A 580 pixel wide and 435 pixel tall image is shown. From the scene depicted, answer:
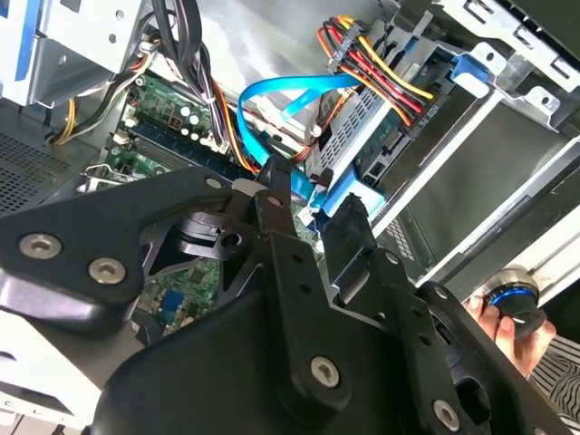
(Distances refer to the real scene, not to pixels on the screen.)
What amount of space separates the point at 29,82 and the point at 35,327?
0.148 meters

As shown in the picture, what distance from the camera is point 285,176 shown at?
0.448 ft

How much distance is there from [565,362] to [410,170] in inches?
31.20

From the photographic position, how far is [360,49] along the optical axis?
0.161m

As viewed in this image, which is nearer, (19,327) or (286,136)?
(19,327)

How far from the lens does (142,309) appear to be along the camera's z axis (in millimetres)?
401

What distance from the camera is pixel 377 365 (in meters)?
0.079

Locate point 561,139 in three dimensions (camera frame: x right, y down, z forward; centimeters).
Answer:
(13.1, -3.7, 17.1)

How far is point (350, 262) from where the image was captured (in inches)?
5.02

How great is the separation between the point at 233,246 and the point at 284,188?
0.033 meters

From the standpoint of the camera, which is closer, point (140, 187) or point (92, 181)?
point (140, 187)

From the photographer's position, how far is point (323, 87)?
209 mm

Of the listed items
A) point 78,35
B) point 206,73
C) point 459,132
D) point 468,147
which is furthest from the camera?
point 468,147

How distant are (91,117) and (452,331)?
32.1 cm

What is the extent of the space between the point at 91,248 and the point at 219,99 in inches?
8.04

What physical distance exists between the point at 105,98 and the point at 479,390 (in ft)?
1.072

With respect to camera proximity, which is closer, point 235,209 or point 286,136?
point 235,209

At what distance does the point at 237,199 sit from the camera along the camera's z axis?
0.113m

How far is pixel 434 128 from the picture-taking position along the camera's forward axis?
0.581 ft

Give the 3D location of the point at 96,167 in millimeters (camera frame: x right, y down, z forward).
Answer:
(-171, -43, 319)

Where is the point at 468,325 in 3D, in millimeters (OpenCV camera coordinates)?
(53, 32, 105)

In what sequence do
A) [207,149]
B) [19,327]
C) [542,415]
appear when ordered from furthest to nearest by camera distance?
[207,149] > [542,415] > [19,327]

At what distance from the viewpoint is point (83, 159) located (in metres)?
0.322
